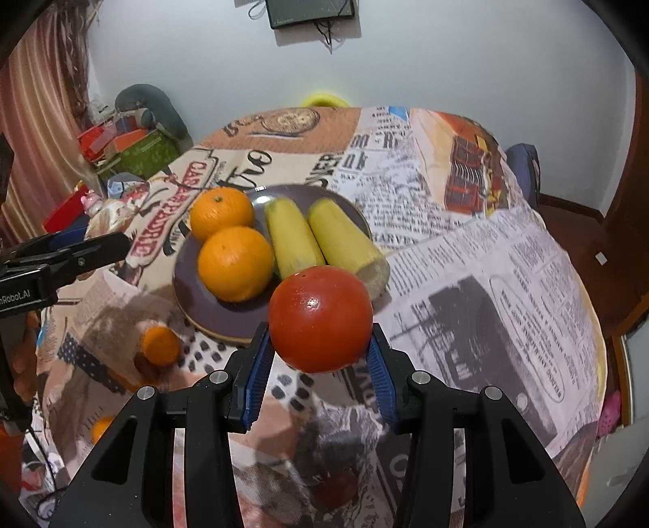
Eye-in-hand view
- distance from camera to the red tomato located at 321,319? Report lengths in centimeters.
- Depth: 9.5 cm.
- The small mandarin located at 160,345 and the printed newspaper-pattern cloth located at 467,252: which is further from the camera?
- My answer is the printed newspaper-pattern cloth.
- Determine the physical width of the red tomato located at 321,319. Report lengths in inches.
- Around 1.7 in across.
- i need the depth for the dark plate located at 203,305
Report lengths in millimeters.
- Roughly 203 mm from the viewpoint.
